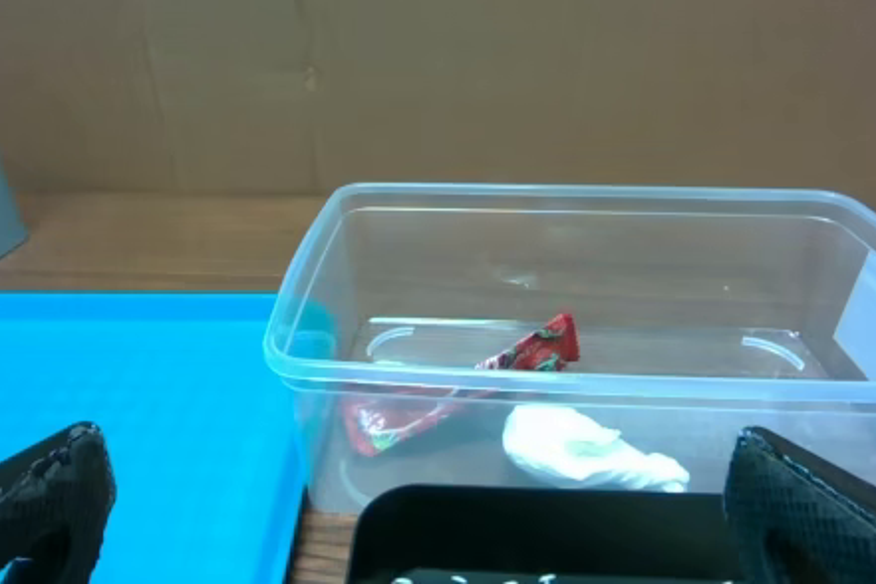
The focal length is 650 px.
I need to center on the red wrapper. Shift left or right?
Left
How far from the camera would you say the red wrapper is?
0.267 m
